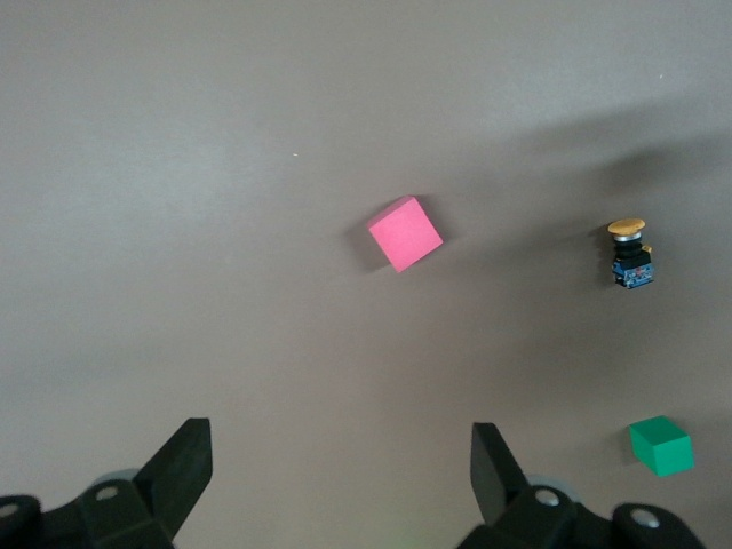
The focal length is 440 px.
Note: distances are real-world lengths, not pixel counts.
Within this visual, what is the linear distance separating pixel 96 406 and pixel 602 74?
2.423ft

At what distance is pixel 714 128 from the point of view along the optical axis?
20.77 inches

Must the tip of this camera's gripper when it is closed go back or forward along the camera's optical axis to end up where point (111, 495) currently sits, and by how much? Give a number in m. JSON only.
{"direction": "back", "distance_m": 0.060}

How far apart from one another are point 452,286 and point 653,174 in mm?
280

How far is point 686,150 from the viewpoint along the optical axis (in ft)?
1.74

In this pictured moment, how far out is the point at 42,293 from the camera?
0.53m

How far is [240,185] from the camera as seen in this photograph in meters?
0.51

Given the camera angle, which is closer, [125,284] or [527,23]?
[527,23]

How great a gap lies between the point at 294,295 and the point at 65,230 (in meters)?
0.28

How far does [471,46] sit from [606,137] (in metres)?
0.19

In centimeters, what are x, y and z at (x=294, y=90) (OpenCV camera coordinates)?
(-8.4, -21.0, 49.2)

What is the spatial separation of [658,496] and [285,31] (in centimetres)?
79.9

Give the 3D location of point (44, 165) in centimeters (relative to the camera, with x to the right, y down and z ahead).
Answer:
(-36.7, -12.9, 49.5)

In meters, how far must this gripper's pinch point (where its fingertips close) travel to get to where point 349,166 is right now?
0.40

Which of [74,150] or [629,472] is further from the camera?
[629,472]

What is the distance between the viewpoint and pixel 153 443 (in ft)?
1.91

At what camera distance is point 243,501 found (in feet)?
2.00

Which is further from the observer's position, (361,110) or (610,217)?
(610,217)

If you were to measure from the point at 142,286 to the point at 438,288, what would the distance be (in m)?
0.36

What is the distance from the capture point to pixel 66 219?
0.51 meters

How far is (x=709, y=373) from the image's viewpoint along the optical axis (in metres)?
0.60

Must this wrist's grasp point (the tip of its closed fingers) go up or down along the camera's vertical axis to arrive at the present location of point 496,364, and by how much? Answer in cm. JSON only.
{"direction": "down", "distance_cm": 4.9}

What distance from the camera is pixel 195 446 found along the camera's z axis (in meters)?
0.14

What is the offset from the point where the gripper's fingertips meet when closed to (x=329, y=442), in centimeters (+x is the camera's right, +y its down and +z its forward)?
(-4.3, 15.6, 43.1)

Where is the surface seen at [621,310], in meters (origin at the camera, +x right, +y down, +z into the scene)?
(0.329, 0.040, 0.574)
